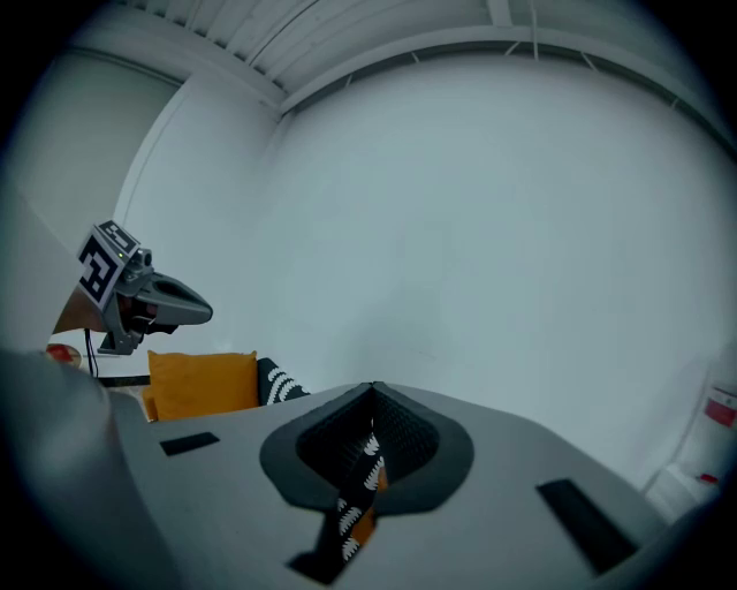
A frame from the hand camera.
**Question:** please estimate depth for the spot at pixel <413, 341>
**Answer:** 19.8 inches

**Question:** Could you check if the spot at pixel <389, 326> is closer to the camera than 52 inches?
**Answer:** yes

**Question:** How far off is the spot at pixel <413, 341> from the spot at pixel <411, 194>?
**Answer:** 19.4 inches

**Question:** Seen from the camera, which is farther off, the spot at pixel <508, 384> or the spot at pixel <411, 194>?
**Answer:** the spot at pixel <411, 194>

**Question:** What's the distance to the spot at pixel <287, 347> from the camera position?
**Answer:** 31.6 inches

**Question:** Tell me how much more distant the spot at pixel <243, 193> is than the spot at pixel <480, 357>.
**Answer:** 29.4 inches

